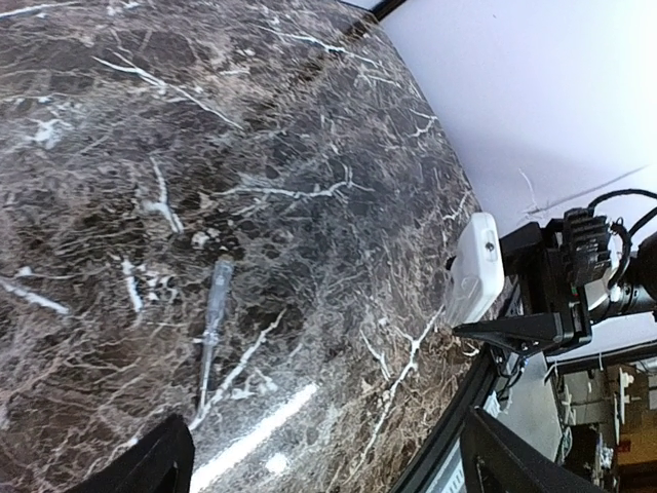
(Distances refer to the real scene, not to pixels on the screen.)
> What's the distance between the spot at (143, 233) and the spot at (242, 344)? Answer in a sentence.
The spot at (143, 233) and the spot at (242, 344) are 12.0 cm apart.
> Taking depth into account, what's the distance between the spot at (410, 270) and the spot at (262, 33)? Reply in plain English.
Straight-line distance, the spot at (410, 270) to the spot at (262, 33): 37.9 cm.
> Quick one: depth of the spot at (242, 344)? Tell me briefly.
The depth of the spot at (242, 344) is 27.8 cm.
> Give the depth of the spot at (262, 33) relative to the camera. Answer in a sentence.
Measured from the camera, the spot at (262, 33) is 41.1 cm away.
